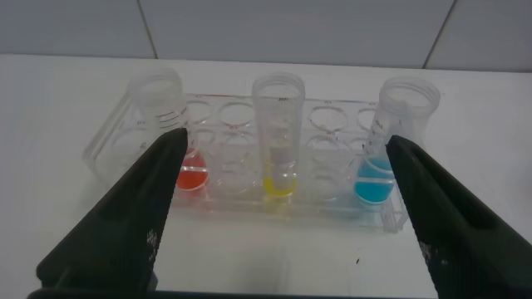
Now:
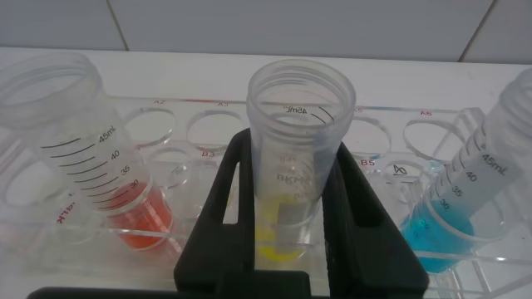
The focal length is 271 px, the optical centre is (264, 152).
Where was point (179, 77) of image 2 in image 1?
[209, 77]
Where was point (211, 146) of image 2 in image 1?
[234, 123]
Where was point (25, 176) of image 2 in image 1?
[110, 142]
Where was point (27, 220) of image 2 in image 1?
[118, 168]
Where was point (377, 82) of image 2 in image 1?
[358, 83]
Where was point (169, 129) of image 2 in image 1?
[205, 113]
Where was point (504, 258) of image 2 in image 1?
hidden
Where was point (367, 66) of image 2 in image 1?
[351, 71]
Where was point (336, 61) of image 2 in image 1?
[327, 67]
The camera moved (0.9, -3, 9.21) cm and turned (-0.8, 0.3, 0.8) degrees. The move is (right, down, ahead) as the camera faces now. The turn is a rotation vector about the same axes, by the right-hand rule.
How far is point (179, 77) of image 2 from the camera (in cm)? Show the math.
Match in image 1: (209, 77)
Lens distortion: small
With the camera's turn undone = (209, 77) rotated by (0.8, -0.3, -0.8) degrees = (206, 74)
Disparity in x = 206 - 179 = 27 px
Pixels from centre = 206 - 264 = -58 px
Depth = (focal length · move right - pixels from centre · move ahead) / disparity = (271 · 0.9 - (-58) · 9.21) / 27 = (243.9 - (-534.18)) / 27 = 778.08 / 27 = 28.8 cm
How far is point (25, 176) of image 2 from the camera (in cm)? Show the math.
Match in image 1: (110, 142)
Lens distortion: small
With the camera's turn undone = (110, 142) rotated by (0.8, -0.3, -0.8) degrees = (108, 140)
Disparity in x = 108 - 25 = 83 px
Pixels from centre = 108 - 264 = -156 px
Depth = (focal length · move right - pixels from centre · move ahead) / disparity = (271 · 0.9 - (-156) · 9.21) / 83 = (243.9 - (-1436.76)) / 83 = 1680.66 / 83 = 20.2 cm
